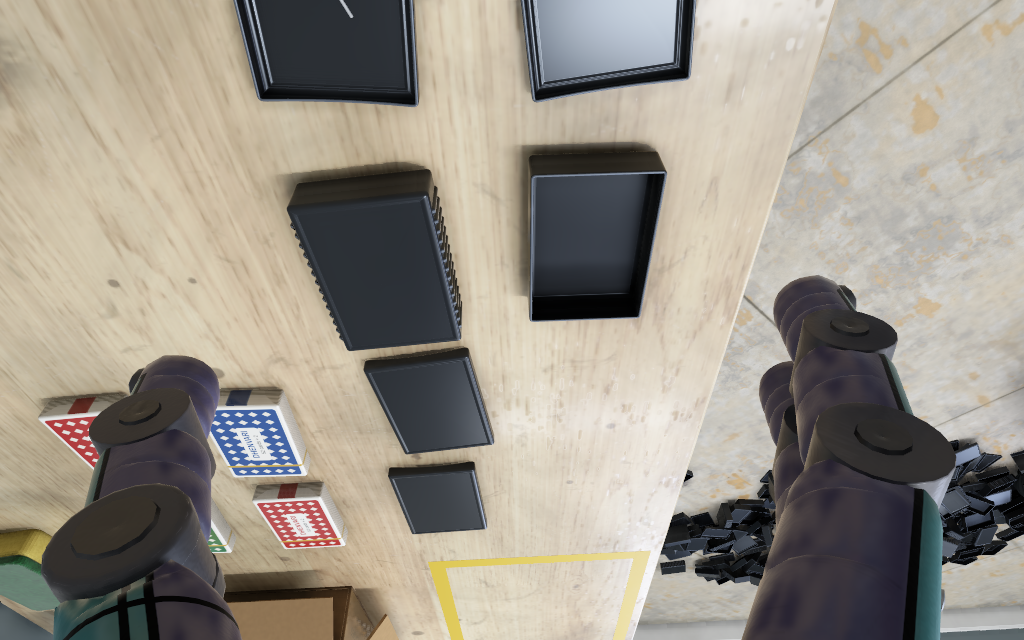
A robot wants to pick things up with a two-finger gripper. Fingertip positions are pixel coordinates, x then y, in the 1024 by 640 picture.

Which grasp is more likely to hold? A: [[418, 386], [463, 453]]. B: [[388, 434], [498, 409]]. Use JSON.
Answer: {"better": "B", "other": "finger_hits_object"}

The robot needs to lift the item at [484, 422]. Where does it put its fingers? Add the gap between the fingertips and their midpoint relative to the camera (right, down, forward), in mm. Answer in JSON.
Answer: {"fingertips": [[372, 409], [497, 393]], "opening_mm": 90, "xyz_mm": [-55, 58, 414]}

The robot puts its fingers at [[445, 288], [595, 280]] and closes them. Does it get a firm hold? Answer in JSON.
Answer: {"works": false, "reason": "blocked"}

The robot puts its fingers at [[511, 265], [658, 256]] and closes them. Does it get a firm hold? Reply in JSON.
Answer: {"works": true}

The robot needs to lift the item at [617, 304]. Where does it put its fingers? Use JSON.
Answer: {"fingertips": [[507, 238], [667, 233]]}

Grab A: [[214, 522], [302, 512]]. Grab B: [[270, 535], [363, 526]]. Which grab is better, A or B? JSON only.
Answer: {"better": "B", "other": "finger_hits_object"}

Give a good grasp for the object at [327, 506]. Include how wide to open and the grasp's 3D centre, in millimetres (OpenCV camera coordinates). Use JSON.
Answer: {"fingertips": [[248, 493], [341, 498]], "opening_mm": 74, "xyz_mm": [-180, 146, 491]}

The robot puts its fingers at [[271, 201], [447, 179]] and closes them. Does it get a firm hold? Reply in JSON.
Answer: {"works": false, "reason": "off_balance"}

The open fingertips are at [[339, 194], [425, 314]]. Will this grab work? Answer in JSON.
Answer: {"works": false, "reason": "too_narrow"}

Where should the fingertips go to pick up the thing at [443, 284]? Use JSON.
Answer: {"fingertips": [[305, 268], [467, 252]]}

